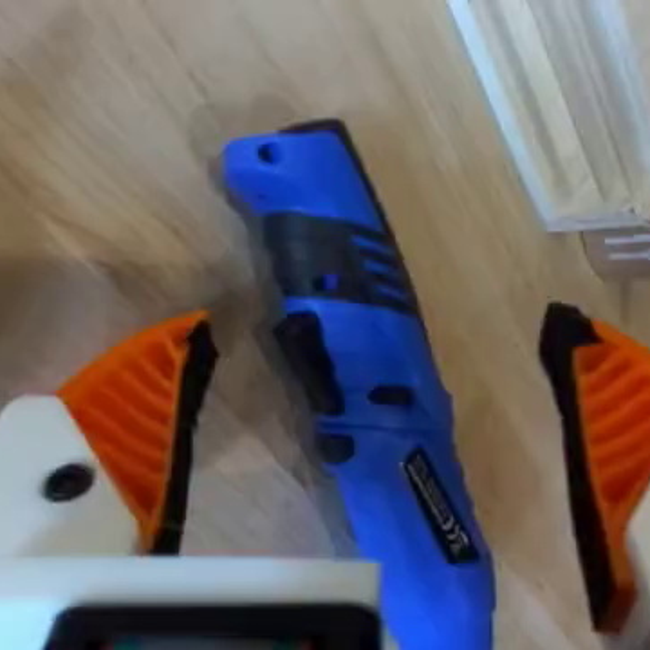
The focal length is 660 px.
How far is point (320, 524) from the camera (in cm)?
23.9
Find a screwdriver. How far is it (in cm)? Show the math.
Location: (351, 381)
Endpoints: (311, 411), (436, 369)
Apparent size = sqrt((436 - 311)^2 + (411 - 369)^2) = 132 px
True size ≈ 4.2 cm
Distance = focal length * true size / apparent size = 660 * 4.2 / 132 = 21.0 cm
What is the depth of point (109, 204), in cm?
19.3
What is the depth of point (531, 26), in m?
0.283
